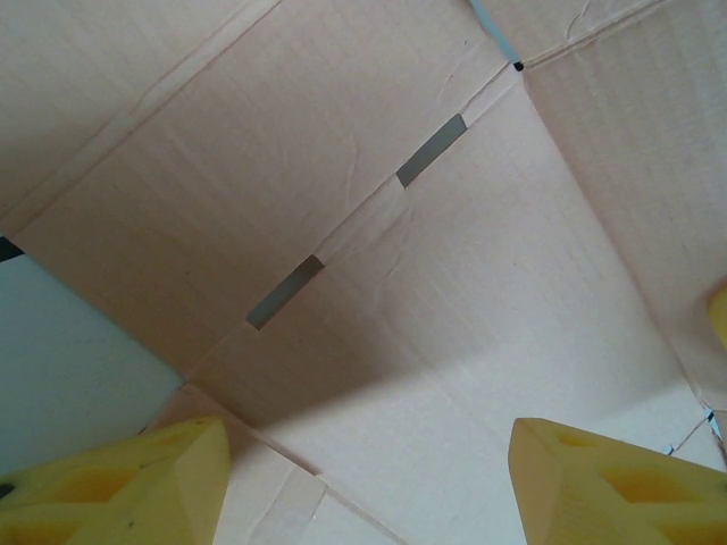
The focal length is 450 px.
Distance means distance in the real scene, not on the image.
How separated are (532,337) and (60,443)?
4.55 inches

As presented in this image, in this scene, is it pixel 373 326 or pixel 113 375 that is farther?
pixel 373 326

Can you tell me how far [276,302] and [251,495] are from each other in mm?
45

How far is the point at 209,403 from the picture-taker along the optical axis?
0.096m

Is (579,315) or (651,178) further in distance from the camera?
(579,315)

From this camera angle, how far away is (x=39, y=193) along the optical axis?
3.16 inches

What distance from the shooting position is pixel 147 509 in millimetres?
62

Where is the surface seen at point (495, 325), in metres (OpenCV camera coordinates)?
(0.037, 0.014, 0.123)

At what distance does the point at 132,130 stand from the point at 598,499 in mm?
100

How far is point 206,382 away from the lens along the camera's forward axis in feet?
0.315

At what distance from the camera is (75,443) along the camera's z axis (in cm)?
8.4

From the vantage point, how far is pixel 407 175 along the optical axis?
0.106 meters

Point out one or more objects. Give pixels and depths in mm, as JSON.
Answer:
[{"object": "slotted card", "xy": [432, 295], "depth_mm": 114}]

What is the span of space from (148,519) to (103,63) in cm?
7.8

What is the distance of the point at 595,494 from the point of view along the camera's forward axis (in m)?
0.063

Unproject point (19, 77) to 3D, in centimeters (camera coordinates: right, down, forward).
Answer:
(-6.0, -3.5, 7.8)

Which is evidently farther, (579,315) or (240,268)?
(579,315)

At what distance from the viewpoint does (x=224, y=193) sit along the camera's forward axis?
0.093 meters
